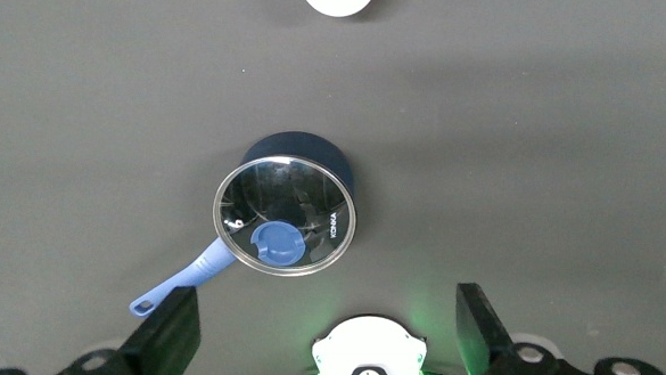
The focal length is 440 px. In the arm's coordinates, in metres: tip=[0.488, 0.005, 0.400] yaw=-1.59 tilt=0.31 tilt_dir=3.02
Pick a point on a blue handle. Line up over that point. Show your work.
Blue handle: at (218, 255)
Going straight down, the gripper lands at: (357, 68)
Error right in the picture ≈ -0.177 m
Error up in the picture ≈ -0.215 m
Picture right, in the arm's axes = (cos(yaw), sin(yaw)) = (cos(-1.59), sin(-1.59)) = (-0.019, -1.000)
Picture up, in the arm's axes = (-sin(yaw), cos(yaw)) = (1.000, -0.019)
Move = error right · picture right + error up · picture up = -0.177 · (-0.019, -1.000) + (-0.215) · (1.000, -0.019) = (-0.212, 0.181) m
Target = tip + move = (0.488, 0.005) + (-0.212, 0.181) = (0.276, 0.186) m
Distance to move = √((-0.212)² + 0.181²) = 0.279 m
Lined up already (within 0.02 m)? 0.279 ≥ 0.02, so no
